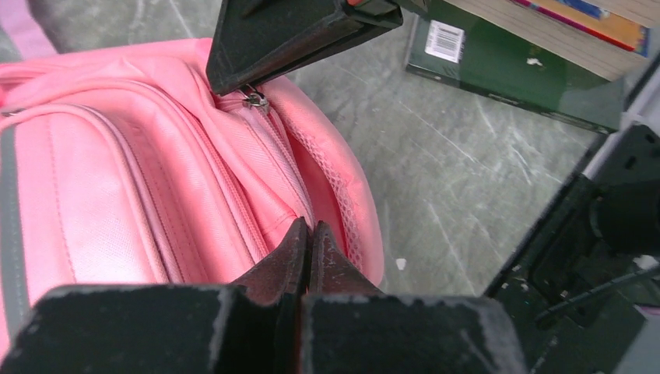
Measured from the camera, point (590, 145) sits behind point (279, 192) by 16.9 cm.
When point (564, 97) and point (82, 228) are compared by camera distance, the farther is point (564, 97).
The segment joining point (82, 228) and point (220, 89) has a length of 8.6 cm.
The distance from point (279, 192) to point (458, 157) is 20.9 cm.
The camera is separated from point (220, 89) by 15.6 cm.
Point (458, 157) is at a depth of 30.9 cm.
